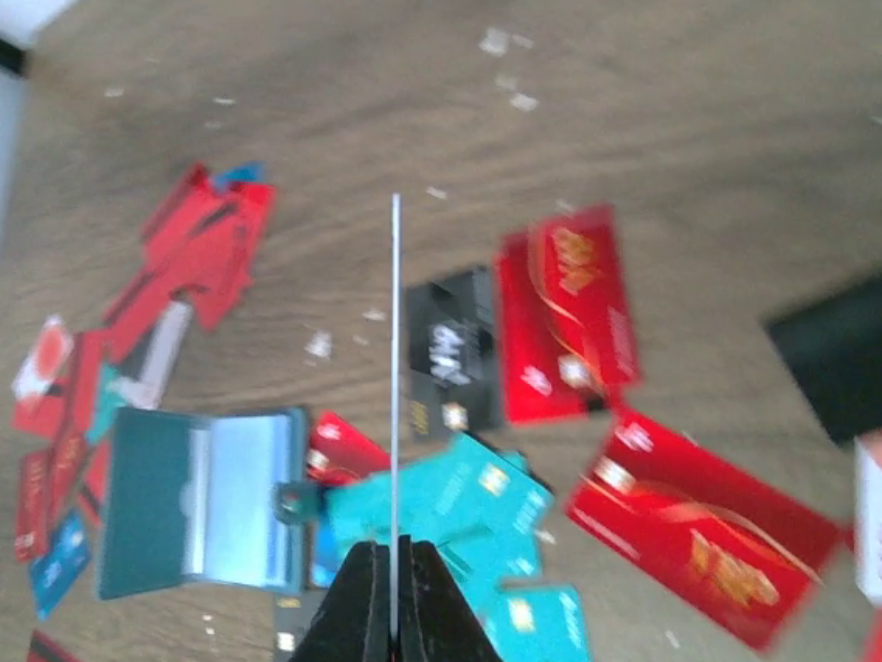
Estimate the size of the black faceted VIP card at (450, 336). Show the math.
Actual size: about 8.0 cm
Endpoints: (446, 277), (457, 431)
Size in pixels = sqrt((457 - 446)^2 + (431 - 277)^2) = 154 px
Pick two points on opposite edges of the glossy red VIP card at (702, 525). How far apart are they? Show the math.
Actual size: about 5.2 cm
Endpoints: (666, 586), (737, 469)
Size in pixels = sqrt((737 - 666)^2 + (586 - 469)^2) = 137 px
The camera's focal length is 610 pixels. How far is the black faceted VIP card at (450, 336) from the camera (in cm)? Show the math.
Depth = focal length * actual size / size in pixels = 610 * 8.0 / 154 = 31.7 cm
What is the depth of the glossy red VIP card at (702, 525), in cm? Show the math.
Depth = focal length * actual size / size in pixels = 610 * 5.2 / 137 = 23.2 cm
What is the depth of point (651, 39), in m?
0.28
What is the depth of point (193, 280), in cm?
44.6
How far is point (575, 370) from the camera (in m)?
0.27
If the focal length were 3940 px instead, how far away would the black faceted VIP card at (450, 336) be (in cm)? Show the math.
Depth = focal length * actual size / size in pixels = 3940 * 8.0 / 154 = 204.7 cm
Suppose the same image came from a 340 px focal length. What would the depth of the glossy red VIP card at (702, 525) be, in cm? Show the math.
Depth = focal length * actual size / size in pixels = 340 * 5.2 / 137 = 12.9 cm
